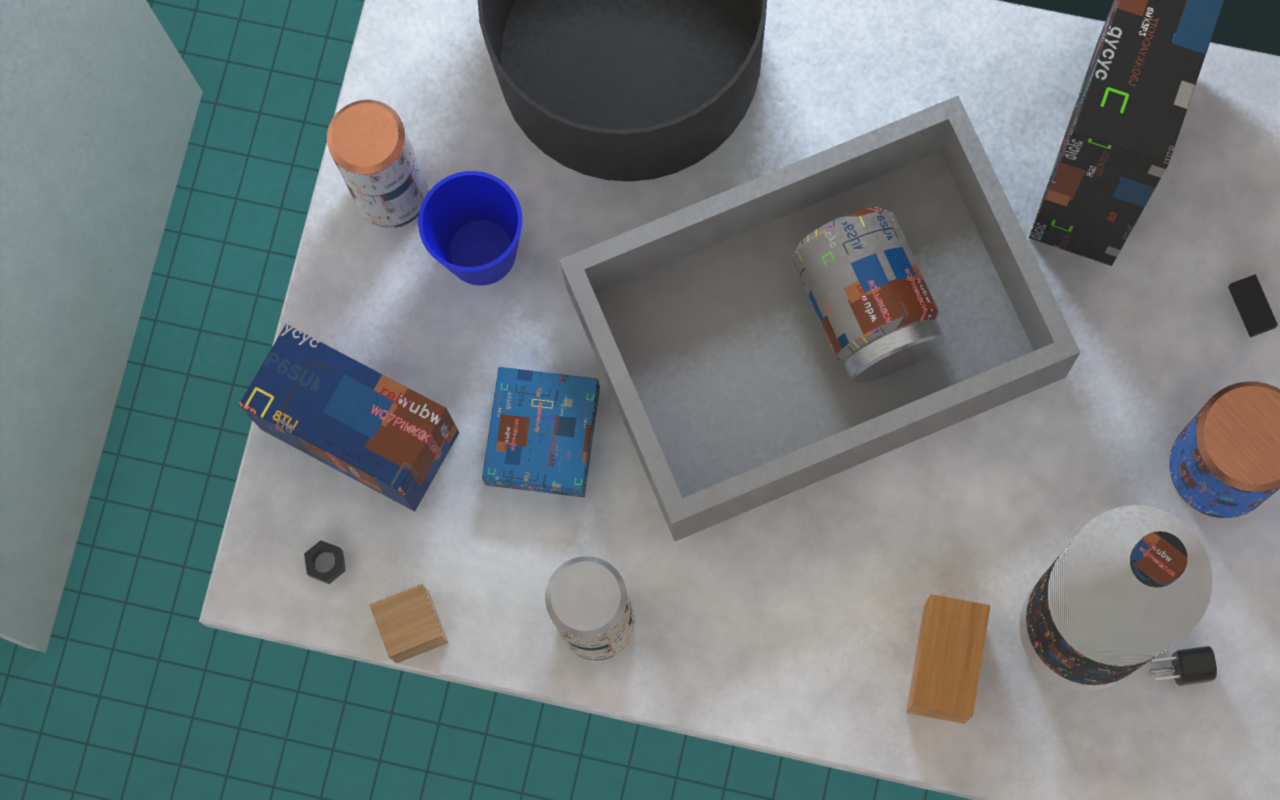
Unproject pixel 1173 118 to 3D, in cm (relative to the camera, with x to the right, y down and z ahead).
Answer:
(33.2, -17.5, 150.7)

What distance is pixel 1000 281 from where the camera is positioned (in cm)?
172.5

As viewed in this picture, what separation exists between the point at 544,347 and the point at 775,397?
16.9 centimetres

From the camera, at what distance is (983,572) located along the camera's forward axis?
168.3cm

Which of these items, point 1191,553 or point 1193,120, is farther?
point 1193,120

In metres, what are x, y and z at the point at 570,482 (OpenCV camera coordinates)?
(-0.048, 0.057, 1.679)

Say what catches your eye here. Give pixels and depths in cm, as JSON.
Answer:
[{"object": "box", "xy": [350, 417], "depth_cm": 163.9}]

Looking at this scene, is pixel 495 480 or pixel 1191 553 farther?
pixel 495 480

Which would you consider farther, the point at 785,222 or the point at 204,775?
the point at 204,775

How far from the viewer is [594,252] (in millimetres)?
1666

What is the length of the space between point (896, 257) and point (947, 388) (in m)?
0.098

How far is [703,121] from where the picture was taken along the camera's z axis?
167.1 cm

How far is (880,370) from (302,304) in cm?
41.8

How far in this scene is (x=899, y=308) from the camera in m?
1.644

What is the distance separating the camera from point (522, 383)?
1.696 metres

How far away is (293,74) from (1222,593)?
3.957ft

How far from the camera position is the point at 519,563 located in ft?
5.567

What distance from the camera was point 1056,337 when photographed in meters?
1.641
